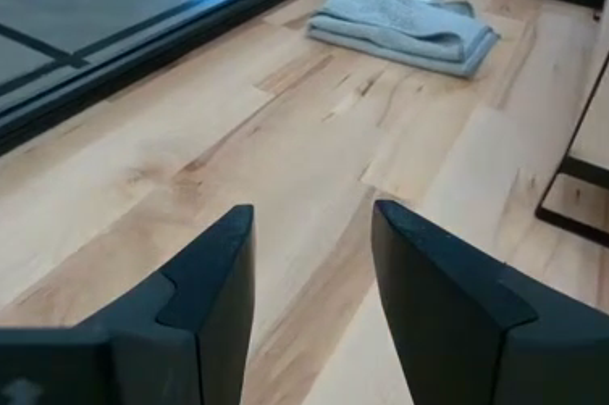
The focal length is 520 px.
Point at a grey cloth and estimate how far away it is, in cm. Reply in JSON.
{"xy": [428, 34], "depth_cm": 47.3}
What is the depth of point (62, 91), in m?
0.36
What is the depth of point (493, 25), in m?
0.56
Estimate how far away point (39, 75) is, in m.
2.07
